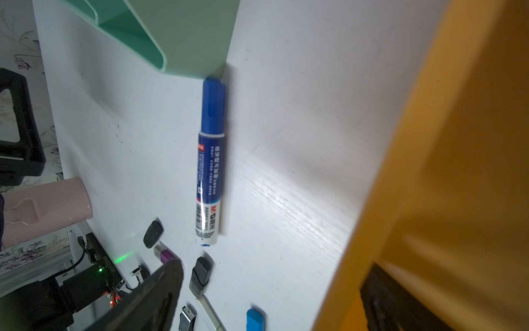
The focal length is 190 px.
The three-part move needed to put the fingertips on the blue marker @ (x=211, y=160) is 1.6 inches left, 1.2 inches up and 2.4 inches forward.
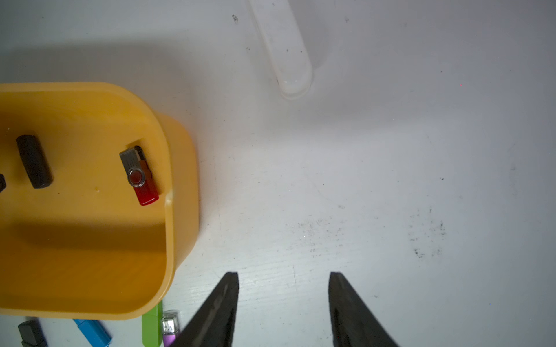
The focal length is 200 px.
The three-part move needed to put the fingertips on the white tube is 0.1 inches right, 3.9 inches up and 4.4 inches forward.
